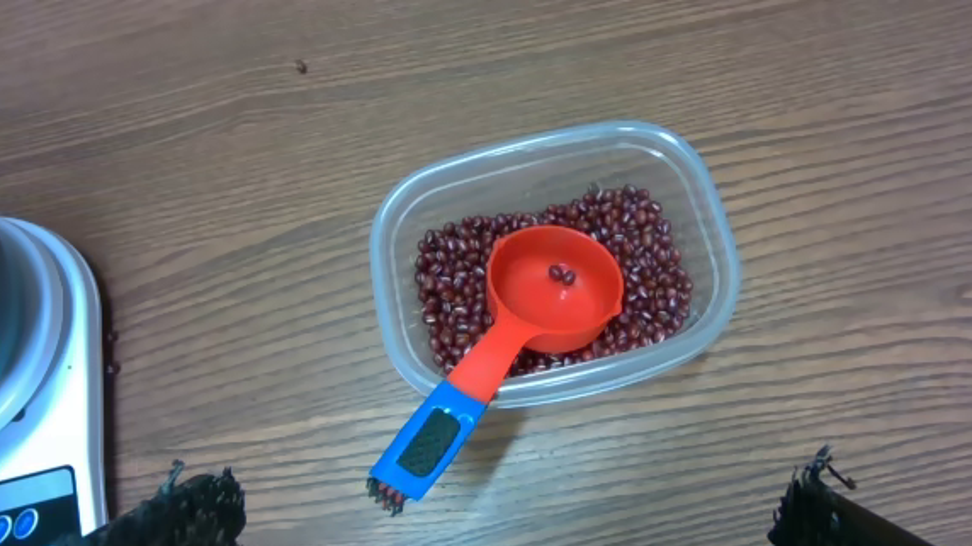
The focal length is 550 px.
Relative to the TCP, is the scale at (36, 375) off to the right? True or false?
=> false
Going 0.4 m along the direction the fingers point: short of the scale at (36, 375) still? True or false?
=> false
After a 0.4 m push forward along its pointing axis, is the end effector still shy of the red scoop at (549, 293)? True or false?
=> false
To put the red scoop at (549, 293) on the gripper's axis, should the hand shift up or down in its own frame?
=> down
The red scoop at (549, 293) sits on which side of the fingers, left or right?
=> right
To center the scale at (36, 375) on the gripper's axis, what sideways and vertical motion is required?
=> 0.256 m to the left, 0.085 m down
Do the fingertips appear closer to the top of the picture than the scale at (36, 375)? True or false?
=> false
